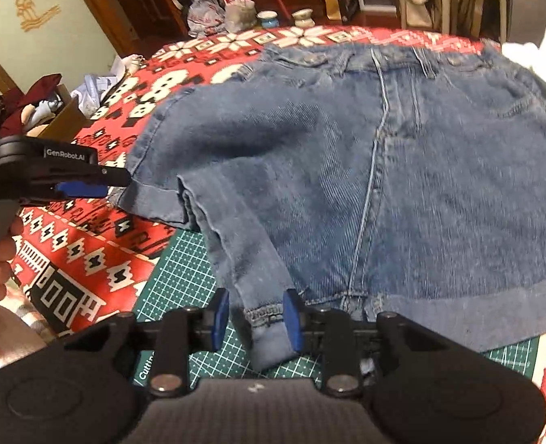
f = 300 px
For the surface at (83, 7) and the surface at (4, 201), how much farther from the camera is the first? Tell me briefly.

Depth difference is 97.3 centimeters.

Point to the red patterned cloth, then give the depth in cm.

(76, 255), 26.8 centimeters

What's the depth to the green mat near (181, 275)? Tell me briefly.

That's 22.0 centimeters.

